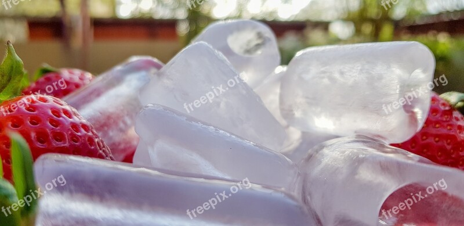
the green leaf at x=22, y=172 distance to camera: 4 inches
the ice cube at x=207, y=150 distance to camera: 5 inches
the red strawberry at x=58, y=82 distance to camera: 7 inches
